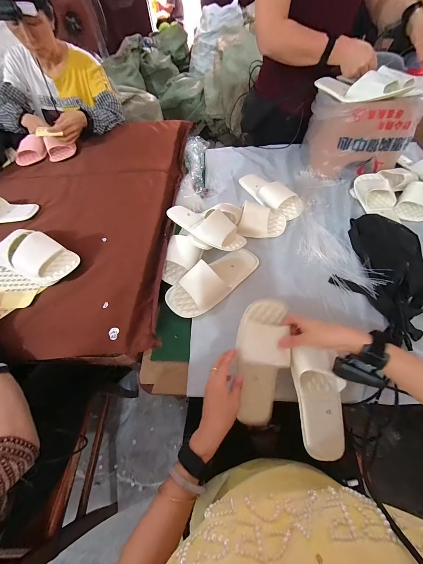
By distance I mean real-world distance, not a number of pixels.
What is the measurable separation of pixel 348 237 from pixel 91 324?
2.289ft

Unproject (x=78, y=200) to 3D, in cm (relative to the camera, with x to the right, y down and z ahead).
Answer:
(-39.8, -24.3, 69.4)

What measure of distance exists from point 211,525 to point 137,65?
9.503 feet

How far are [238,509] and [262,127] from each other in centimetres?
118.0

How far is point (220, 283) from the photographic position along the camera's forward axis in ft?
1.91

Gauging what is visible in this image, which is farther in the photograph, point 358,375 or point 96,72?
point 96,72

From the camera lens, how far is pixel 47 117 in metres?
1.08

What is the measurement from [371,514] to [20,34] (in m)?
1.54

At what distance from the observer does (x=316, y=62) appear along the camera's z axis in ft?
2.39

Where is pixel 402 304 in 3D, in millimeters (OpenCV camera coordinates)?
(425, 51, 515)

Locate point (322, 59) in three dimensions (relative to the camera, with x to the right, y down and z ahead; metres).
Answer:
(0.346, -0.693, 0.721)

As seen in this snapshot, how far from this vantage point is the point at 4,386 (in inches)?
16.16

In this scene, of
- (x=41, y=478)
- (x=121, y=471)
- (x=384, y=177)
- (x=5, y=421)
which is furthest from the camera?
(x=121, y=471)

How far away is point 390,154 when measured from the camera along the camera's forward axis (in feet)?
2.50

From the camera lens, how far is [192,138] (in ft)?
3.08

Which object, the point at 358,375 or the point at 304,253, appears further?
the point at 304,253

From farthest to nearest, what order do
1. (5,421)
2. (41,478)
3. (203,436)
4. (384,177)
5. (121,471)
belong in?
(121,471) > (384,177) > (41,478) > (5,421) > (203,436)

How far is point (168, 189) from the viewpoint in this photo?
0.75 metres

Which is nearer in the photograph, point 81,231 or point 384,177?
point 81,231

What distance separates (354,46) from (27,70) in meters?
1.23

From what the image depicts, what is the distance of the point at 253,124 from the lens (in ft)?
3.27

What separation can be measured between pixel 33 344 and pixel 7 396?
0.10 meters

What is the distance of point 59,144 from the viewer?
84.6 centimetres
